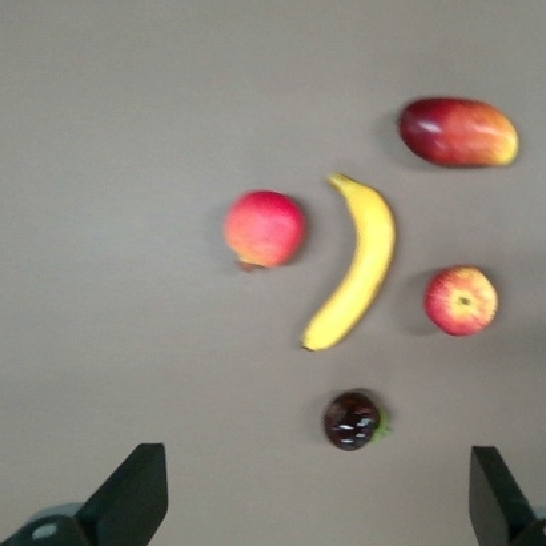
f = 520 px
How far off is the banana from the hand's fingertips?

14.7 inches away.

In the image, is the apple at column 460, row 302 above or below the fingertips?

In the image, the apple at column 460, row 302 is above the fingertips.

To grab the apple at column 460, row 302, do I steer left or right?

I'd say right.

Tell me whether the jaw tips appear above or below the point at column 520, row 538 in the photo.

The jaw tips appear above the point at column 520, row 538 in the photo.

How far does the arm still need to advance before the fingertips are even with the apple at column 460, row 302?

13.4 inches from the fingertips.

